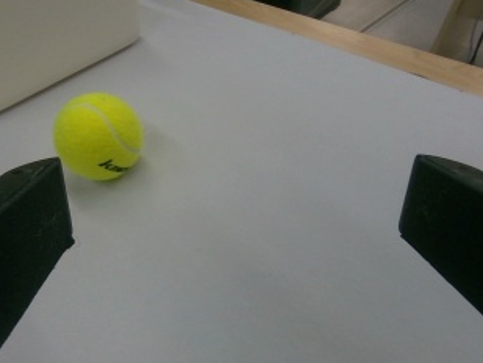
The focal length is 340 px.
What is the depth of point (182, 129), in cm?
31.8
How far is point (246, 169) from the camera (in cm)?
27.9
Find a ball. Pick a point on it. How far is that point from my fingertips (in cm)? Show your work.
Where the fingertips would meet: pixel (237, 194), depth ≈ 11.2 cm
Ball: pixel (97, 136), depth ≈ 23.5 cm
Forward = object depth − fingertip depth = 23.5 − 11.2 = 12.3 cm
Right of the fingertips ≈ -8.7 cm
Down from the fingertips ≈ -3.3 cm
Total distance = √(forward² + right² + down²) = √(12.3² + (-8.7)² + (-3.3)²) = 15.4 cm
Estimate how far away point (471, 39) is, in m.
1.53
